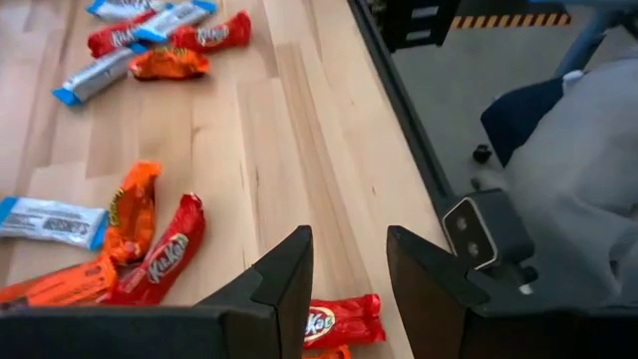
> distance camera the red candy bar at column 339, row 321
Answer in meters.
Depth: 0.204 m.
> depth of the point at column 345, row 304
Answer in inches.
Roughly 8.3 in.
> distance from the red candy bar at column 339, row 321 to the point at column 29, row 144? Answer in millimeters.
304 mm or so.
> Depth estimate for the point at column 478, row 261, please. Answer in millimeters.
The point at column 478, row 261 sits about 204 mm away.
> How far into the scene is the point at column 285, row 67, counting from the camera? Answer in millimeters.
Around 328 mm.
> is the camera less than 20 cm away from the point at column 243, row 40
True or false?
false
